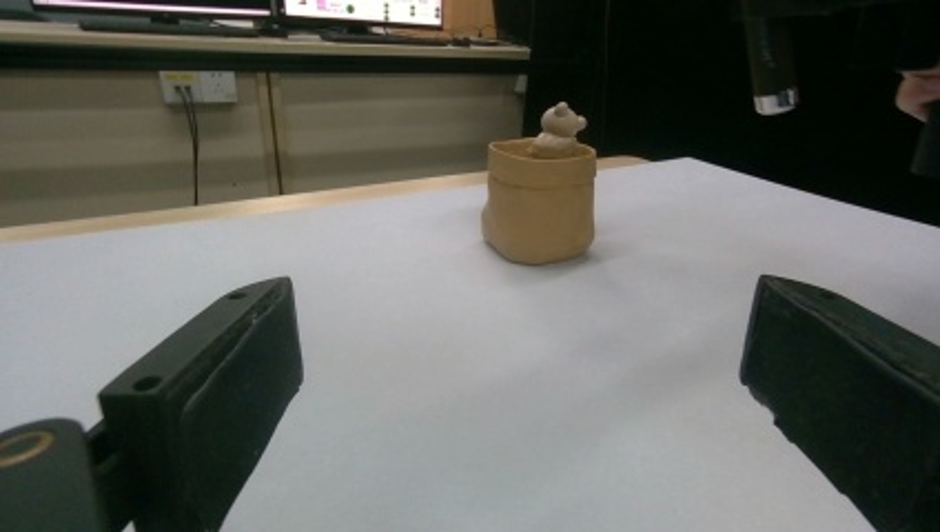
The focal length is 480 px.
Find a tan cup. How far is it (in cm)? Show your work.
Pixel: (539, 202)
Edge pixels: (489, 199), (593, 203)
Apparent size = sqrt((593 - 489)^2 + (203 - 199)^2) = 104 px
Physical size: about 7.4 cm
Depth = focal length * physical size / apparent size = 480 * 7.4 / 104 = 34.2 cm
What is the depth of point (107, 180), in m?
1.22
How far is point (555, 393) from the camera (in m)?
0.23
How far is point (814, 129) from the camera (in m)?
0.97
